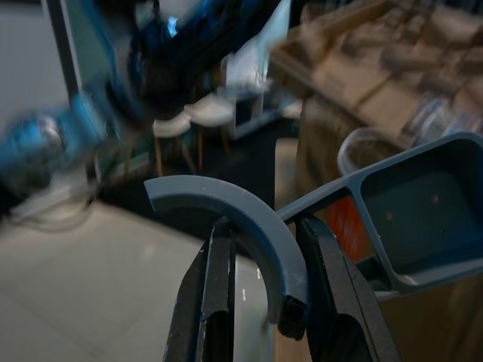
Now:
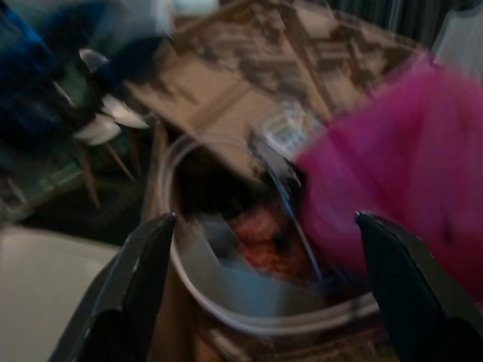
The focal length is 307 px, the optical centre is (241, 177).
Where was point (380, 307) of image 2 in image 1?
on the gripper
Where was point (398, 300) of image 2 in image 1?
on the gripper
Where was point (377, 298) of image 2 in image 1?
on the gripper
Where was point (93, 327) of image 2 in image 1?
on the gripper
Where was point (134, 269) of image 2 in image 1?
on the gripper
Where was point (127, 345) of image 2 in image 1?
on the gripper
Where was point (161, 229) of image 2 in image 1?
on the gripper
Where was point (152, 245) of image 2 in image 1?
on the gripper
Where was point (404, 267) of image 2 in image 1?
on the gripper
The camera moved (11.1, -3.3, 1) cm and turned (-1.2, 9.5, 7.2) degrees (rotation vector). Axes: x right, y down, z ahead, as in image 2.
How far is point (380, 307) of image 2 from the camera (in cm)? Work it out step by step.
Match in image 1: it moves with the camera, so can't triangulate
Depth by eye ~ 9.2 cm
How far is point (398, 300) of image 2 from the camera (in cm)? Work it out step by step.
Match in image 1: it moves with the camera, so can't triangulate
Depth by eye ~ 8.3 cm
